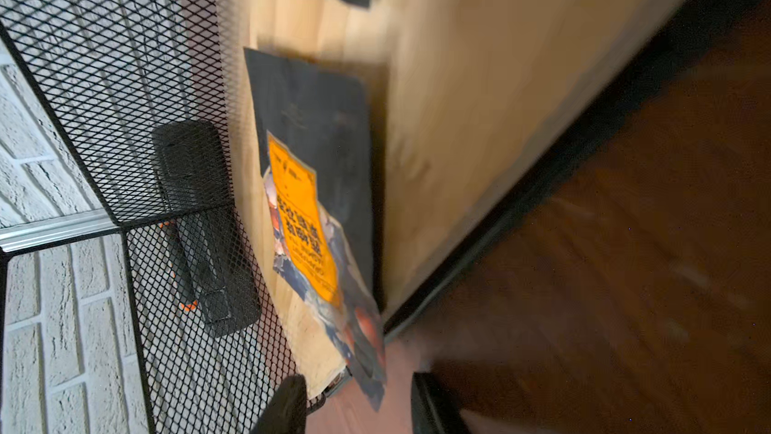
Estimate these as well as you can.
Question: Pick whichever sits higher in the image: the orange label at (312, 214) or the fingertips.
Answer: the orange label at (312, 214)

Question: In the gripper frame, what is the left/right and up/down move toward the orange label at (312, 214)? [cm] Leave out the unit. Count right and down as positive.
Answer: (-1.8, -4.5)

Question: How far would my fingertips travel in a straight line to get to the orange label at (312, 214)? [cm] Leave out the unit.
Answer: 5.5

